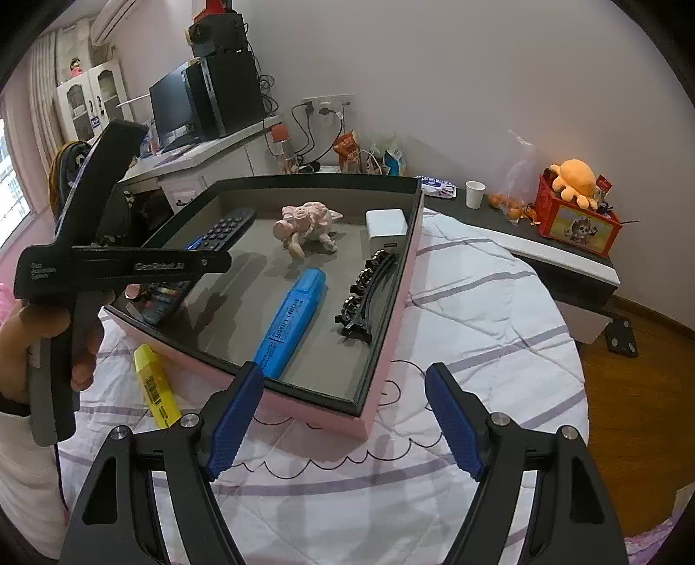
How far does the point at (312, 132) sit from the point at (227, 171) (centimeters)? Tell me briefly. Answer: The distance separating the point at (227, 171) and the point at (312, 132) is roughly 42.7 cm.
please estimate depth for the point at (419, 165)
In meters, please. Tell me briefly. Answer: Along the camera's viewing axis, the point at (419, 165) is 0.966 m out.
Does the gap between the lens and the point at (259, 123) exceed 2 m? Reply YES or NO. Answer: NO
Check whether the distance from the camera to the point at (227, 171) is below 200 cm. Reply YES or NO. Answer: YES
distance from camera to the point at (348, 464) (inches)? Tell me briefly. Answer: From the viewpoint of this photo, the point at (348, 464) is 5.4 in away.
